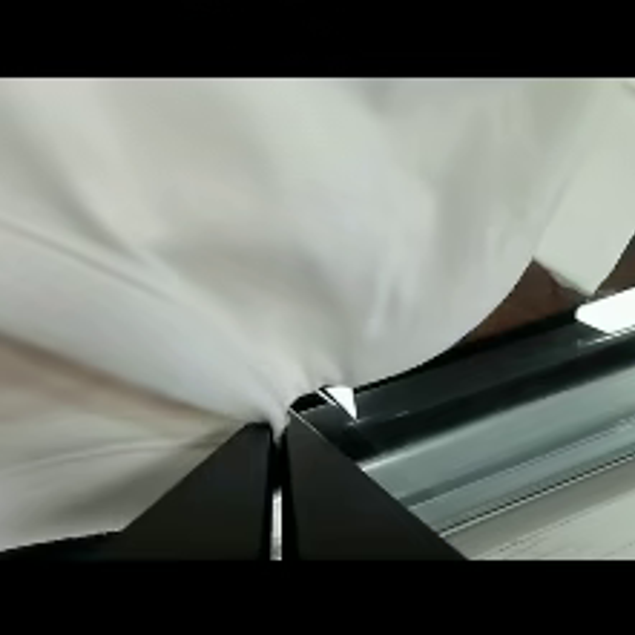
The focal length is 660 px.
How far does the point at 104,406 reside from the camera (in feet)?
0.505

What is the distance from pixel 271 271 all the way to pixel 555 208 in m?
0.089

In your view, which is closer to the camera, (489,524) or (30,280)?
(30,280)

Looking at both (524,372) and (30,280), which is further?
(524,372)

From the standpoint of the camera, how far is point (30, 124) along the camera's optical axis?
0.136 meters

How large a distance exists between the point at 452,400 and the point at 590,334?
5.3 centimetres

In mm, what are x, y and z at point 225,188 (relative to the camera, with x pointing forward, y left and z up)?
(156, 22, 30)

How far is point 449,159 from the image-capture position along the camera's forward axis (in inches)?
7.05

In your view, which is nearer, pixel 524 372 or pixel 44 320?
pixel 44 320

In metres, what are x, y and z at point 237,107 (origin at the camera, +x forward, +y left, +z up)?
(0.152, 0.018, 0.048)

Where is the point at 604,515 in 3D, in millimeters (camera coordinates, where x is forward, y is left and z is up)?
(249, -106, -74)

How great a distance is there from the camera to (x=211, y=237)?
0.515 ft

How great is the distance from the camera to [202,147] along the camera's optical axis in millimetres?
153

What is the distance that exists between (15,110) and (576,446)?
0.659ft

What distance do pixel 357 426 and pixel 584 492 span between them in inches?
3.99

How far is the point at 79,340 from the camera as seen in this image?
148 mm

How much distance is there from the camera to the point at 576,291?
214 mm

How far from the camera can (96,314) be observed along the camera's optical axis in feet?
0.485

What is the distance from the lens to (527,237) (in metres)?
0.196

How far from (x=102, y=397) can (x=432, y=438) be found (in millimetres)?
104

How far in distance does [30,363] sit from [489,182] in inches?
5.03
